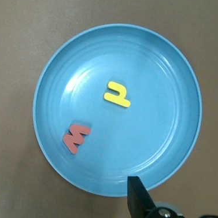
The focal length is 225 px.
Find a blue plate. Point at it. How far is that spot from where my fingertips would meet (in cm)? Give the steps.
Where the fingertips would meet: at (62, 179), depth ≈ 16.4 cm
Blue plate: at (180, 133), depth ≈ 27.3 cm
Forward = object depth - fingertip depth = 27.3 - 16.4 = 10.9 cm
Right of the fingertips ≈ 13.7 cm
Down from the fingertips ≈ -1.7 cm
Distance = √(forward² + right² + down²) = √(10.9² + 13.7² + (-1.7)²) = 17.6 cm
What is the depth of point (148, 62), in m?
0.27
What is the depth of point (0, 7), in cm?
26.5
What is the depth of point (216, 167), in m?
0.29
